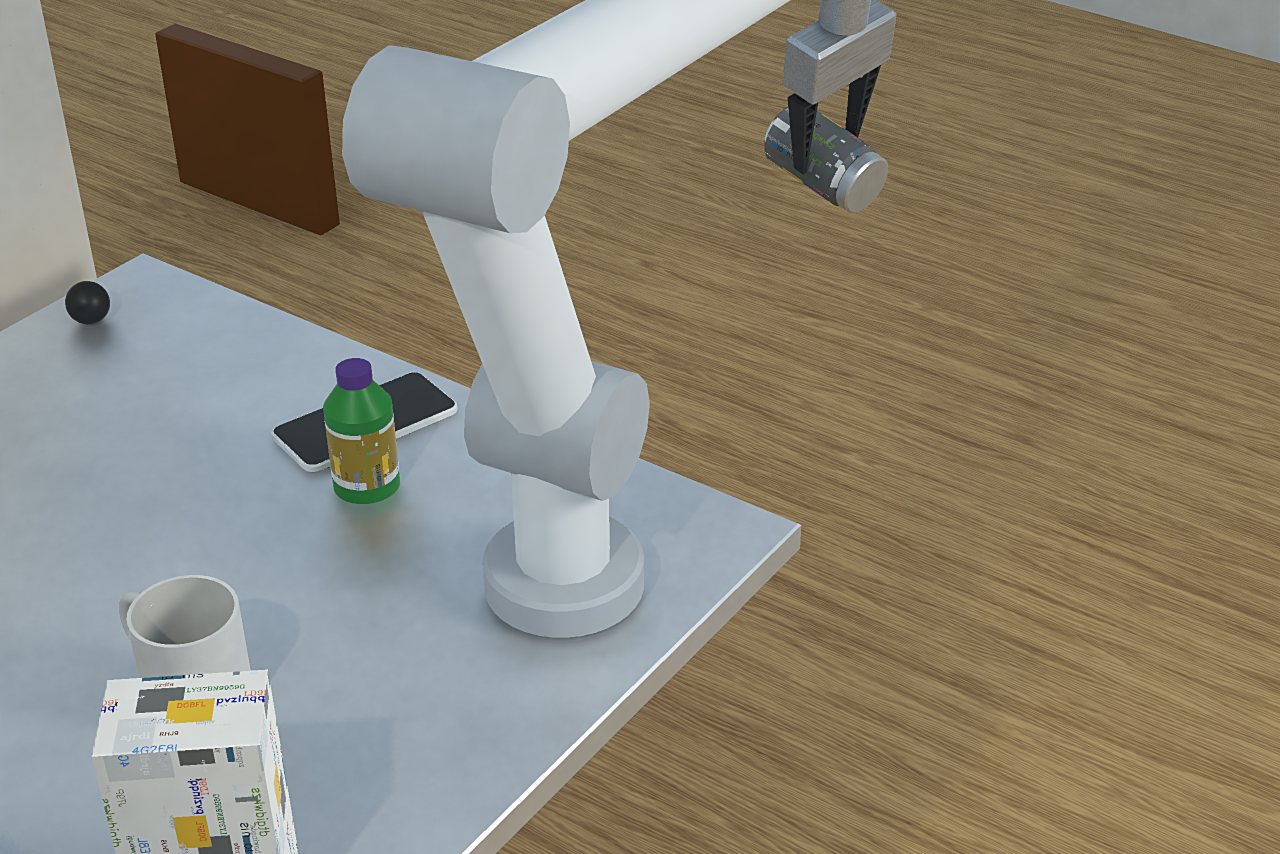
what is distance of the ball at pixel (x=87, y=302) to the camera
Answer in a sentence. Along the camera's viewing axis, the ball at pixel (x=87, y=302) is 5.9 ft out.
Given the spot at pixel (x=94, y=147) and the jar at pixel (x=830, y=162), return the one closer to the camera. Answer in a sentence. Of the spot at pixel (x=94, y=147) and the jar at pixel (x=830, y=162), the one in front from the camera's view is the jar at pixel (x=830, y=162).
Please tell me whether the spot at pixel (x=394, y=187) or the bottle at pixel (x=361, y=435) is farther from the camera. Answer in a sentence. Comparing the bottle at pixel (x=361, y=435) and the spot at pixel (x=394, y=187), the more distant object is the bottle at pixel (x=361, y=435).
what depth is the spot at pixel (x=326, y=117) at
Answer in a sentence. The camera sees the spot at pixel (x=326, y=117) at a depth of 12.1 ft.
Depth reading at the spot at pixel (x=532, y=379)? Answer in a sentence. Relative to the camera, the spot at pixel (x=532, y=379) sits at a depth of 4.3 ft.
